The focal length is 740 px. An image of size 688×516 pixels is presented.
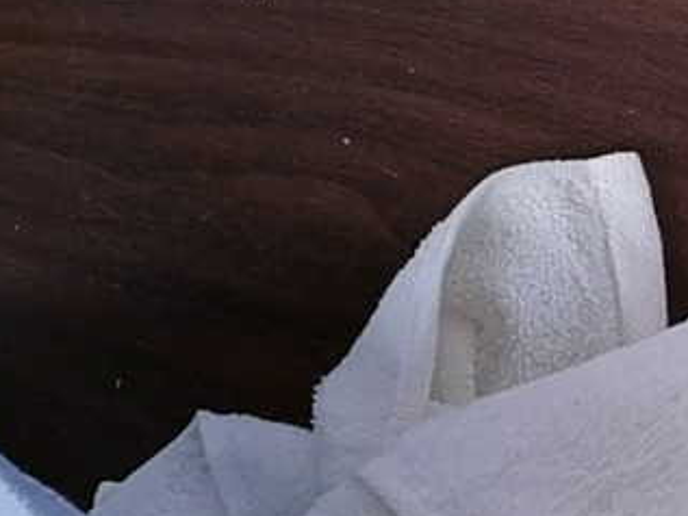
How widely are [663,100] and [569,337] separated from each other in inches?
2.59

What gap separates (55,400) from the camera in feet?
0.665

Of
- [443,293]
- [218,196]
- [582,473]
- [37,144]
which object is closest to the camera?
[582,473]

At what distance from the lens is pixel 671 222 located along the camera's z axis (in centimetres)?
15.8

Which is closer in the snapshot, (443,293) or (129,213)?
(443,293)

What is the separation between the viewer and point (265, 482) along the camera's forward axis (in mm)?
155

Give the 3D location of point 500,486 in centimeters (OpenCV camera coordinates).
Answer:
(2.7, 3.8, 11.9)

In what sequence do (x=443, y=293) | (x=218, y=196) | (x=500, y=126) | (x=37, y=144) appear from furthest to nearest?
(x=37, y=144)
(x=218, y=196)
(x=500, y=126)
(x=443, y=293)

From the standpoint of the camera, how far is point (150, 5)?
0.748 ft

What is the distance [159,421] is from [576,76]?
0.459ft

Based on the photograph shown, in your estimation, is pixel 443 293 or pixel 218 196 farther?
pixel 218 196

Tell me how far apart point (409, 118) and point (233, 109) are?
0.170ft

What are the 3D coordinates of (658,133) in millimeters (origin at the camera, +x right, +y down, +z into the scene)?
(75, -31, 164)

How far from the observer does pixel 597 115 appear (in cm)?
17.0

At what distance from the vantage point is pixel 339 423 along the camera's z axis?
146 mm

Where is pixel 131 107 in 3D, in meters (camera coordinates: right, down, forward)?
(-0.065, -0.048, 0.219)

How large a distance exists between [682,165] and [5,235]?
0.663ft

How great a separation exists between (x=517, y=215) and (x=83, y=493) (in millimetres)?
139

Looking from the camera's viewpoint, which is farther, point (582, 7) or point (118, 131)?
point (118, 131)

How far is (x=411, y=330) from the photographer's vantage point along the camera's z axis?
14.7 cm

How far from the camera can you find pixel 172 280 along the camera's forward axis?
0.198 metres

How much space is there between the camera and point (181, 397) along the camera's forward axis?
0.189m

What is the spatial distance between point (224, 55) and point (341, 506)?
140mm
